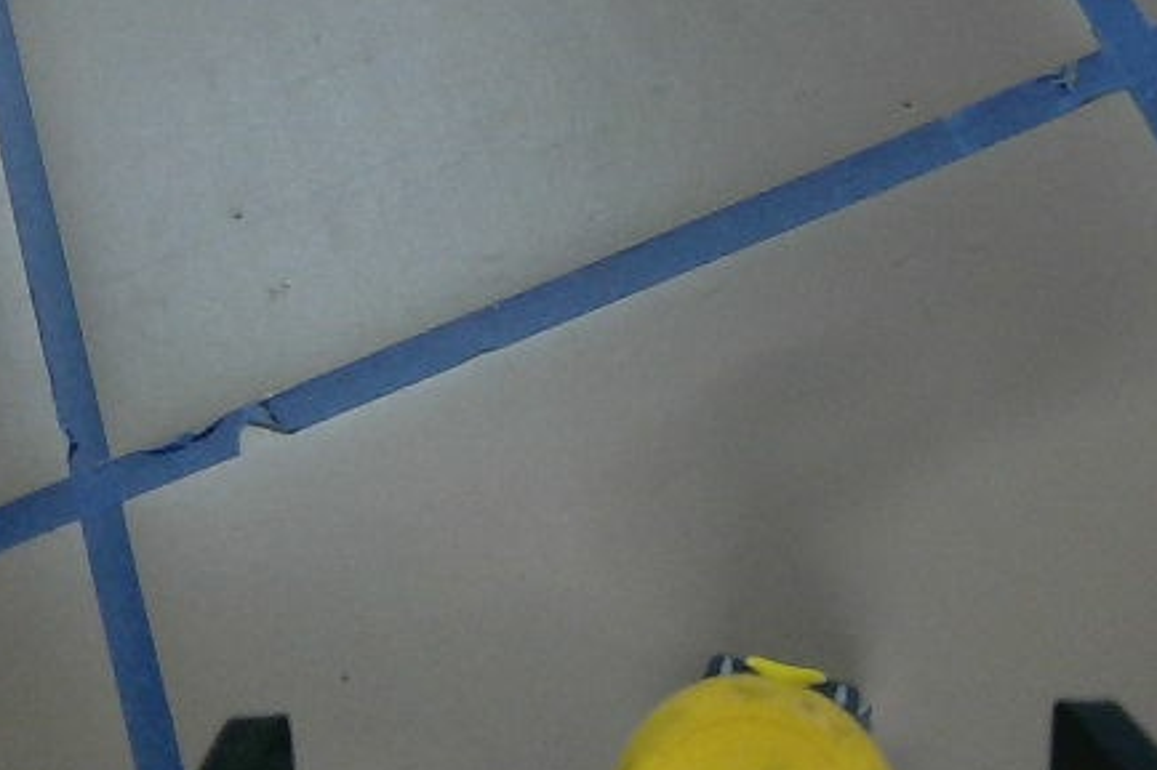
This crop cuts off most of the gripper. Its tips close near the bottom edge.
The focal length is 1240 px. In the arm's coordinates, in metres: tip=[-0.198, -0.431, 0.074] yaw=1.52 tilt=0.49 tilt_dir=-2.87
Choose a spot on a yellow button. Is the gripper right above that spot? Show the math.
Yellow button: pixel (737, 744)
Where the gripper would land: (703, 747)
Offset right in the image ~ 0.006 m
Offset up in the image ~ 0.000 m
Image right, in the arm's axes = (cos(yaw), sin(yaw)) = (cos(1.52), sin(1.52)) = (0.051, 0.999)
Image up, in the arm's axes = (-sin(yaw), cos(yaw)) = (-0.999, 0.051)
Move = offset right * image right + offset up * image up = 0.006 * (0.051, 0.999) + 0.000 * (-0.999, 0.051) = (0.000, 0.006) m
Goal = tip + move = (-0.198, -0.431) + (0.000, 0.006) = (-0.198, -0.425) m
Length of the move = sqrt(0.000**2 + 0.006**2) = 0.006 m
Lined up (within 0.02 m)? 0.006 < 0.02, so yes
